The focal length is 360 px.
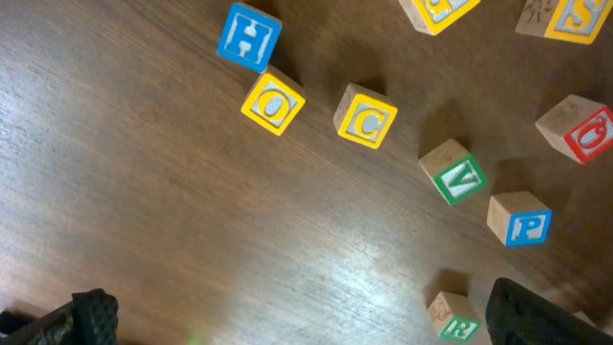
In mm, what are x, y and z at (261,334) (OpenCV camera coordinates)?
(-47, 168, 360)

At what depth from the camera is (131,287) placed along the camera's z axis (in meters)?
0.325

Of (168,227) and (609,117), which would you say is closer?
(609,117)

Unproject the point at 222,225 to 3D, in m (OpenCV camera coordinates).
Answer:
(-0.071, 0.045, 0.297)

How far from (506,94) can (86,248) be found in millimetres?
360

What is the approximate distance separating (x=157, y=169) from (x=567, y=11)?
0.283 metres

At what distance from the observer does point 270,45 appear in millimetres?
206

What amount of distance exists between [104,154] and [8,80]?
78 millimetres

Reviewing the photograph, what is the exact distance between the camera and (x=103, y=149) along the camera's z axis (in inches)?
10.32

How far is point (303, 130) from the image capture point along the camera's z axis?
26.2cm

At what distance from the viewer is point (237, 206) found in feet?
0.950

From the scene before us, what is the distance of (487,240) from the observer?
0.314 m

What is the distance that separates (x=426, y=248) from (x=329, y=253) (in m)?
0.086

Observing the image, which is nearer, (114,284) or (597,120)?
(597,120)

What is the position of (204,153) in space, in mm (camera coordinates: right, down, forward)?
(-77, -14, 267)

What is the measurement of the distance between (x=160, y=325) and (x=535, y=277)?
369mm

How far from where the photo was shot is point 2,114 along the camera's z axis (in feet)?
0.811

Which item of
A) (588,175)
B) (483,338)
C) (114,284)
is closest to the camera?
(588,175)

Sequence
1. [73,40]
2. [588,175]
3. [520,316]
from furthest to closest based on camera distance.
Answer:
[588,175], [73,40], [520,316]

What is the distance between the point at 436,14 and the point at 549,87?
0.376 feet

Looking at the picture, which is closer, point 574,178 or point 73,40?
point 73,40

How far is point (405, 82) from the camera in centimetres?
24.9

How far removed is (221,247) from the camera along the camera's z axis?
1.009ft
